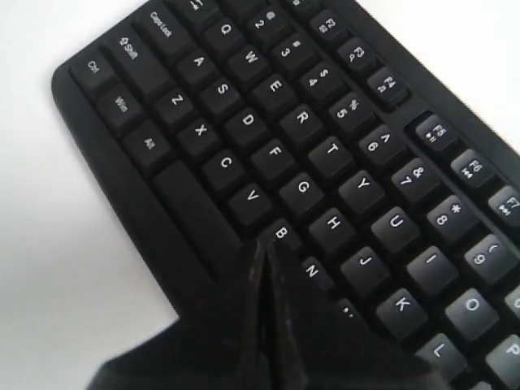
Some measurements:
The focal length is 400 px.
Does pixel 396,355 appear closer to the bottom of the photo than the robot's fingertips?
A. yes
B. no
A. yes
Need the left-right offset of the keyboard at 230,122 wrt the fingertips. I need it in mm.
13 millimeters left
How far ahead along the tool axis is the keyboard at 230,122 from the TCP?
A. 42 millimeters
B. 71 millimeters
B. 71 millimeters
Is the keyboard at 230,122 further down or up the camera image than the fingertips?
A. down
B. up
B. up
